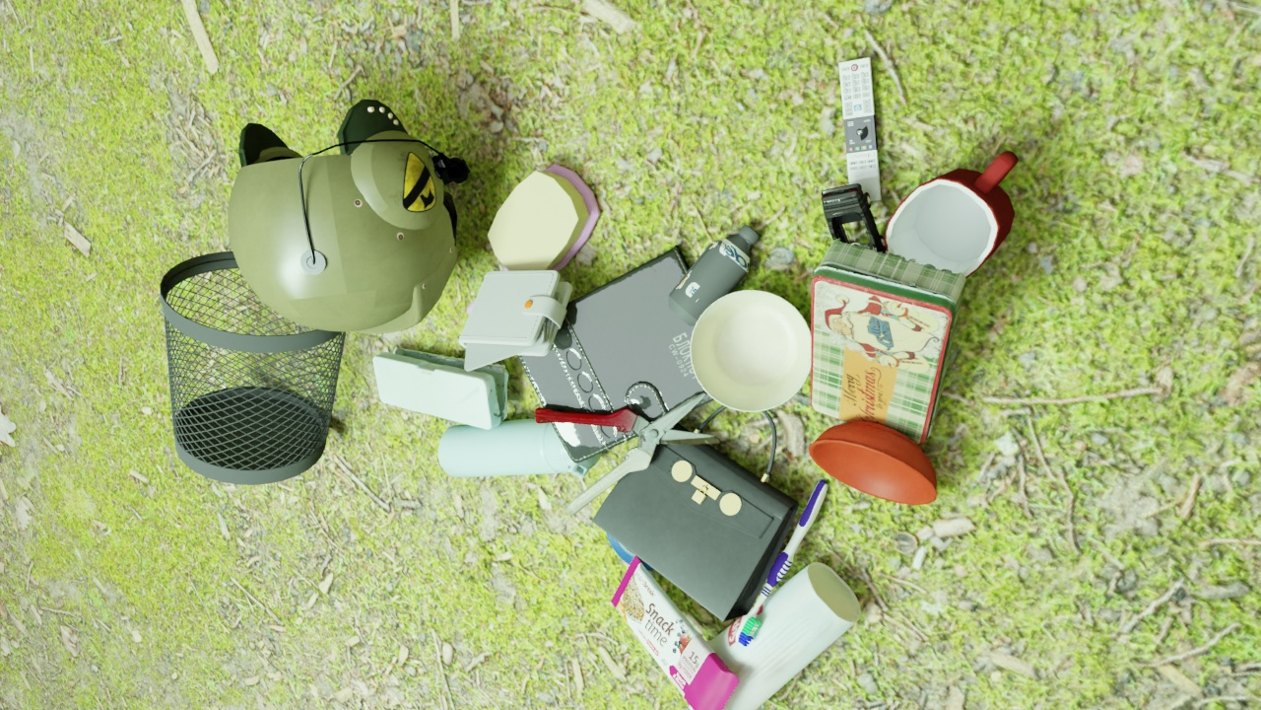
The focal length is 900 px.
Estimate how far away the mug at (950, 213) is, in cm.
74.4
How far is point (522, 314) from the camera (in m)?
0.927
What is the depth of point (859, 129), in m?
0.804
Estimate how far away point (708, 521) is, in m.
0.904
